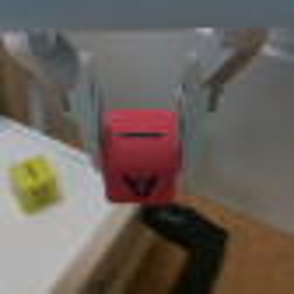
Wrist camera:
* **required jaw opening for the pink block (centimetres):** 3.7
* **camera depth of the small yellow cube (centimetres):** 34.1
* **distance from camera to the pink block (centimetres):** 18.2
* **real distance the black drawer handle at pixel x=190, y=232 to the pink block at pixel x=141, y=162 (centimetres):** 15.5
